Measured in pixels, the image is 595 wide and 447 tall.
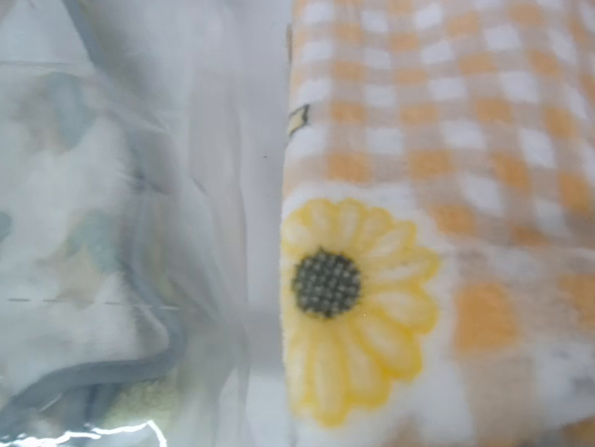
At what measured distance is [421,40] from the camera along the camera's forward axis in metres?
0.124

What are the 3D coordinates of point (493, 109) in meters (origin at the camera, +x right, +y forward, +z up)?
(0.052, 0.108, 0.028)

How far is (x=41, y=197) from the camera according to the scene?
26.6 centimetres

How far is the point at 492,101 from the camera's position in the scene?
0.109 m

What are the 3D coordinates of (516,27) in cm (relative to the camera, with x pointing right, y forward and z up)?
(6.5, 12.2, 5.3)

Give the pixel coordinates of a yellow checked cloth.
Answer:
(578, 104)

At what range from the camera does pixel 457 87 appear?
0.113 m

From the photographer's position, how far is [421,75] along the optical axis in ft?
0.380

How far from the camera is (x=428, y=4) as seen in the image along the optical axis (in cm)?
13.0

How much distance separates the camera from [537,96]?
11.0cm

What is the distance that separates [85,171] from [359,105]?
21.6 centimetres

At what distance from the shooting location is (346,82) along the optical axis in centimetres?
11.2
